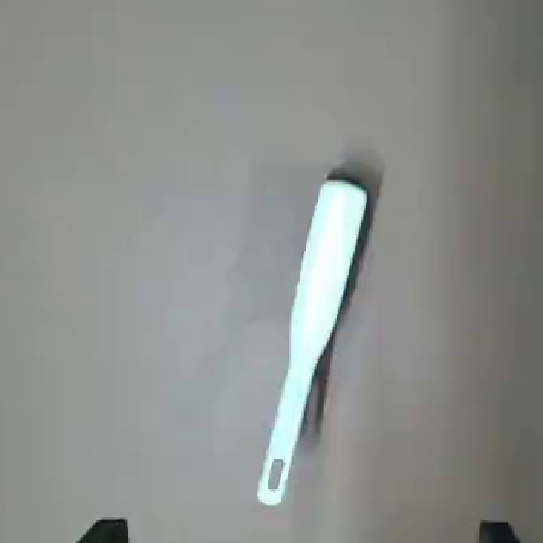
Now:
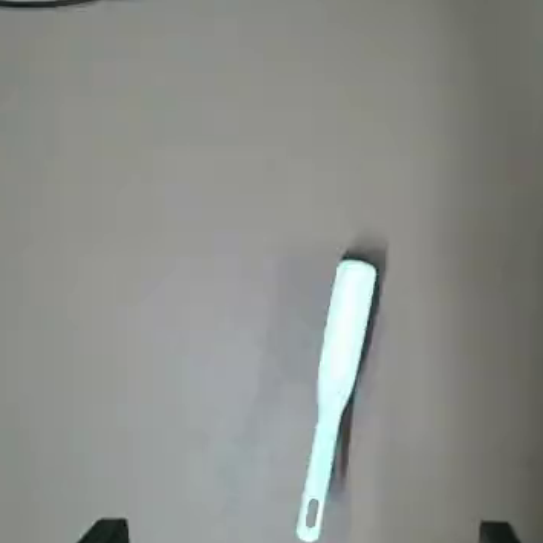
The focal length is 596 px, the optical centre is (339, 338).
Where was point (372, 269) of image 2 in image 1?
[362, 194]
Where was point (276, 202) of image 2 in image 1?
[252, 102]
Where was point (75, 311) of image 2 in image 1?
[13, 221]
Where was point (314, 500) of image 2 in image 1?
[278, 461]
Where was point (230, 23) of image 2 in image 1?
out of view
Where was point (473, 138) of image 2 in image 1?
[500, 34]
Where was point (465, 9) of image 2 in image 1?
out of view
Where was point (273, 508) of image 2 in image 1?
[236, 458]
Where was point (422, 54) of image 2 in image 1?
out of view
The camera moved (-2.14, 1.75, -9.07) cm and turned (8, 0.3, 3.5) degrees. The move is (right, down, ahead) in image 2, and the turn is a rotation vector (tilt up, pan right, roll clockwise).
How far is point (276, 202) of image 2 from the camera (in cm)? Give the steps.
In image 1: (252, 102)
Lens distortion: small
Corrected for the turn = (252, 102) rotated by (-8, -0.3, -3.5) degrees = (241, 199)
Parallax in x = 241 - 276 = -35 px
Pixels from centre = 241 - 339 = -98 px
Depth = (focal length · move right - pixels from centre · move ahead) / parallax = (596 · (-2.14) - (-98) · (-9.07)) / (-35) = (-1275.44 - 888.86) / (-35) = -2164.3 / (-35) = 61.8 cm
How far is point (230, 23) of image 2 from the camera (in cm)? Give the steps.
In image 1: out of view, so can't triangulate
Depth by eye ≈ 59.7 cm
